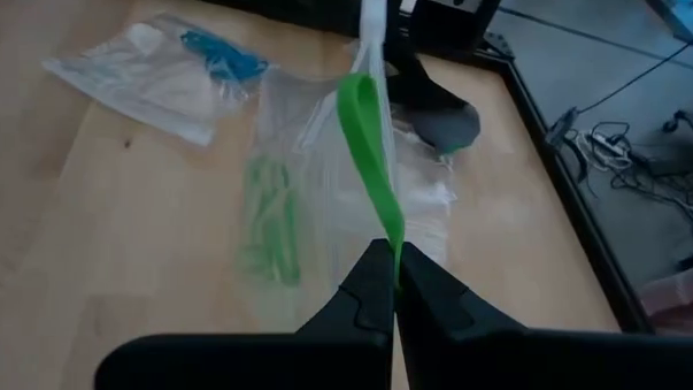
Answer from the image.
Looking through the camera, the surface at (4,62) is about 328 millimeters away.
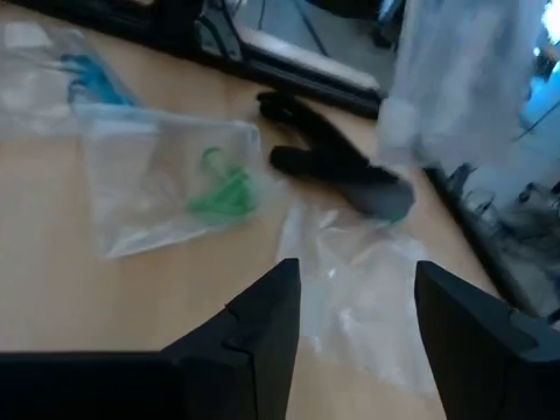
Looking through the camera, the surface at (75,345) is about 213 millimeters away.
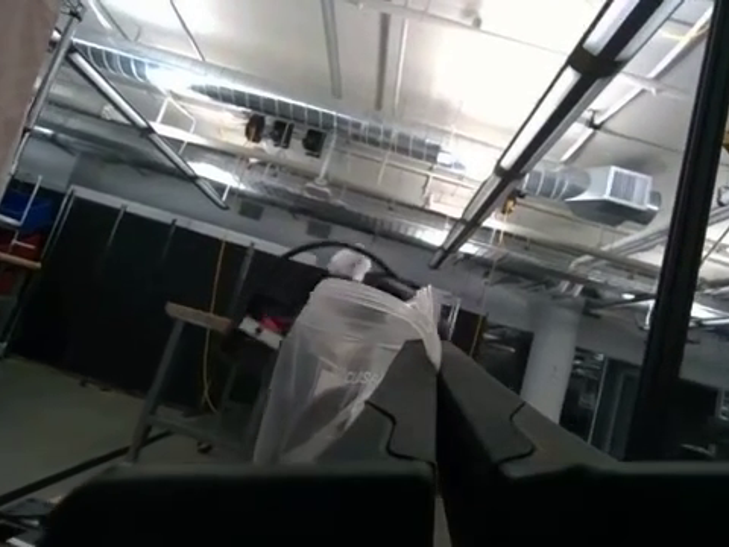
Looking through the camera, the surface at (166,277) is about 4735 millimeters away.
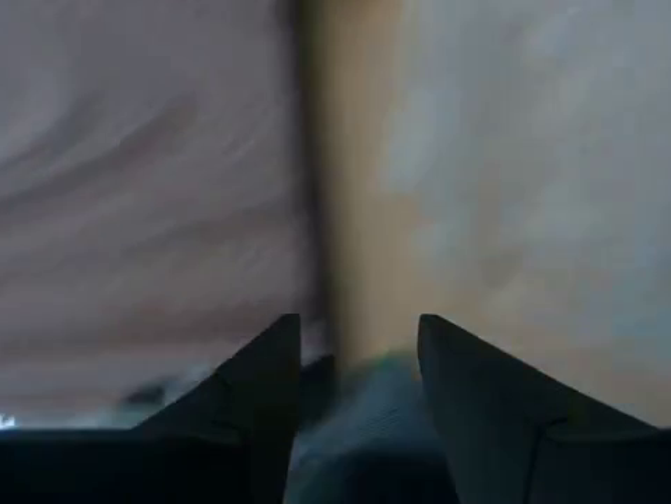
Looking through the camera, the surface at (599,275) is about 127 millimeters away.
